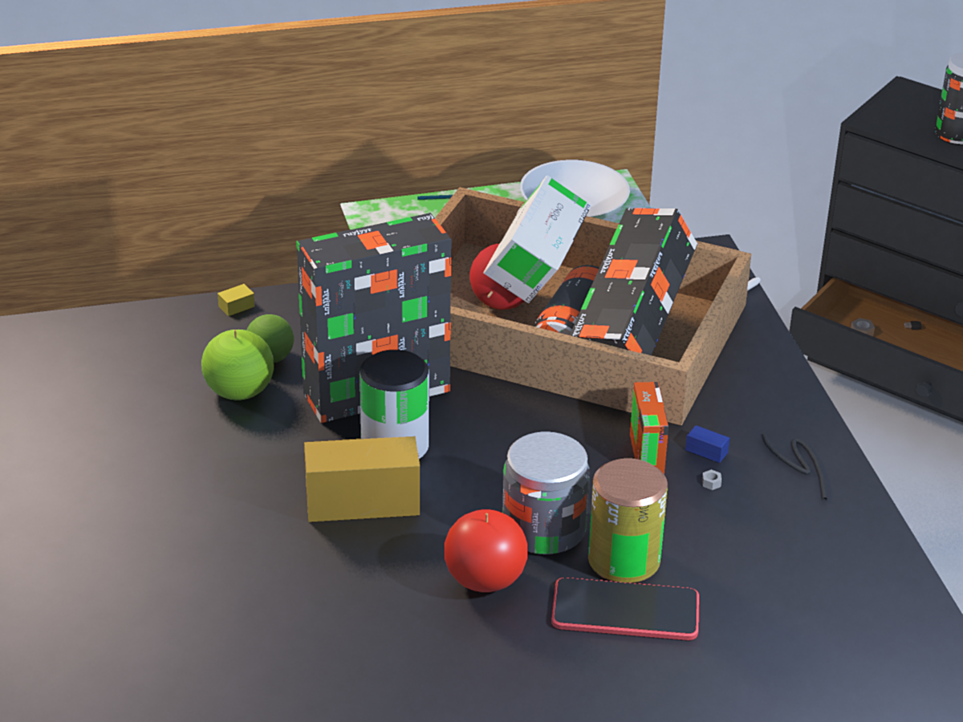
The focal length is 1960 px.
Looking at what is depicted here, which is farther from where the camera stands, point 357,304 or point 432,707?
point 357,304

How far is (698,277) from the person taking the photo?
2385 mm

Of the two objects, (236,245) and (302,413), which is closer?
(302,413)

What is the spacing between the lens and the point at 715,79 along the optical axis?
479.1 cm

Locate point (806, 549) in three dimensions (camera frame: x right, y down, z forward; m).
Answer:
(0.338, 0.197, 2.038)

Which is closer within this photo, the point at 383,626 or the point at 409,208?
the point at 383,626

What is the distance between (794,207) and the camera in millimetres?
4319

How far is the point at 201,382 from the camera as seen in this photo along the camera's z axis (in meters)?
2.254

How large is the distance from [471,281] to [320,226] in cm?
50.5

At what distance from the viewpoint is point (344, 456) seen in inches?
80.39

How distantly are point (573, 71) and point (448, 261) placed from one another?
69.4 centimetres

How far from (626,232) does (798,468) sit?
13.69 inches

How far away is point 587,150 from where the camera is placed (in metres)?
2.826

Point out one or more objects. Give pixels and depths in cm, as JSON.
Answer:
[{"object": "block", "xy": [362, 478], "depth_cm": 203.3}, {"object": "box", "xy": [649, 424], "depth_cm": 208.4}]

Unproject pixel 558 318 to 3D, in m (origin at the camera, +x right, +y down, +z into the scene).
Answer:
(0.088, -0.049, 2.242)

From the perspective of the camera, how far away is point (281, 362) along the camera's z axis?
7.506 feet

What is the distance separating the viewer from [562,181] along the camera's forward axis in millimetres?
2602

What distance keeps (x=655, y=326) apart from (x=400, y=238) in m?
0.320
